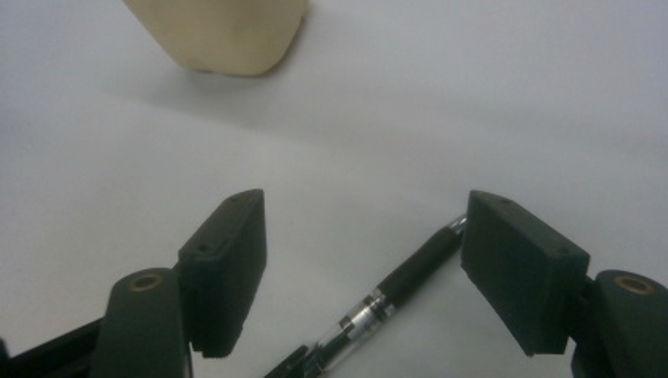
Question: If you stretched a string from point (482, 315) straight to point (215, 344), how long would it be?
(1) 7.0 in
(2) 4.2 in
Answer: (2)

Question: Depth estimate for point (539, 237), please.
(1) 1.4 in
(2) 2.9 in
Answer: (2)

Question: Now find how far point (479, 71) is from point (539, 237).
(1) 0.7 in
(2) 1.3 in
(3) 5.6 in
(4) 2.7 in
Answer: (3)

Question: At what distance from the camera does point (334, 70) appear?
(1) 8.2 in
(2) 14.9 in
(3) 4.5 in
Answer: (1)

